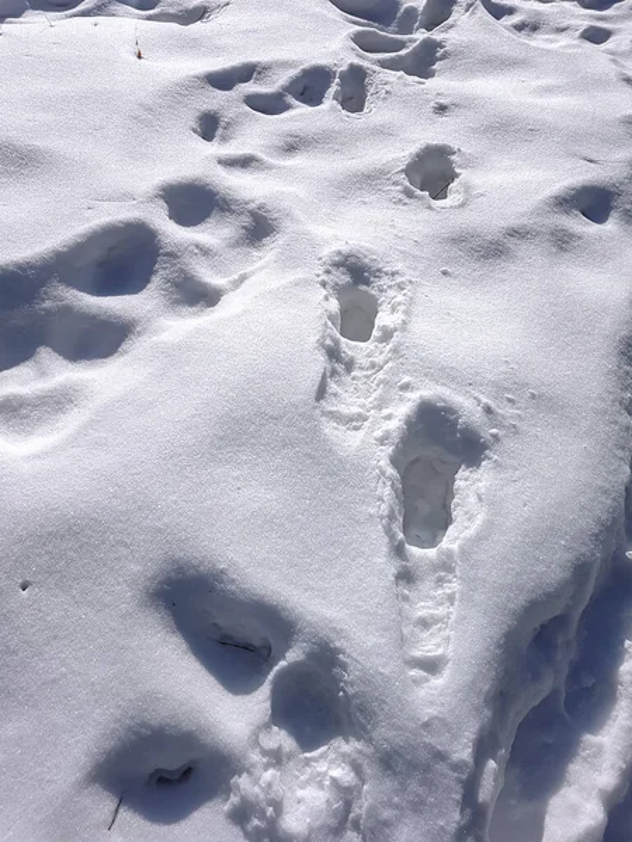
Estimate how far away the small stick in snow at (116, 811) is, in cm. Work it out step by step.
Edges: (122, 795), (109, 831)
Physical size ~ 5.8 cm
Size in pixels = sqrt((122 - 109)**2 + (831 - 795)**2) = 38 px
Focal length ~ 750 px
Distance = focal length * physical size / size in pixels = 750 * 5.8 / 38 = 114.5 cm
